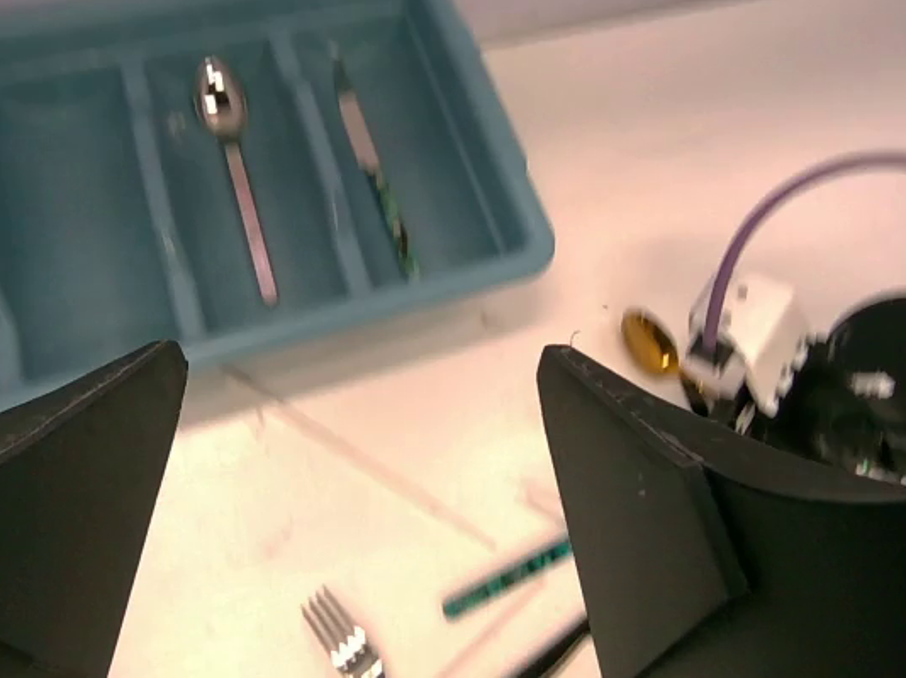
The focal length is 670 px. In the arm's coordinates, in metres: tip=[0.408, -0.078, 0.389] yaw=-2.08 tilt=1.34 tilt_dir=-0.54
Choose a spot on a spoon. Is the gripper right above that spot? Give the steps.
Spoon: pixel (236, 161)
Going straight down, the gripper lands at: (323, 525)
Offset right in the picture ≈ -0.085 m
Offset up in the picture ≈ 0.279 m
Picture right, in the arm's axes = (cos(yaw), sin(yaw)) = (cos(-2.08), sin(-2.08)) = (-0.487, -0.873)
Picture up, in the arm's axes = (-sin(yaw), cos(yaw)) = (0.873, -0.487)
Move = offset right × picture right + offset up × picture up = -0.085 × (-0.487, -0.873) + 0.279 × (0.873, -0.487) = (0.285, -0.062) m
New position = tip + move = (0.408, -0.078) + (0.285, -0.062) = (0.693, -0.140) m
Distance to move = √(0.285² + (-0.062)²) = 0.292 m
Lined up (within 0.02 m)? 0.292 ≥ 0.02, so no
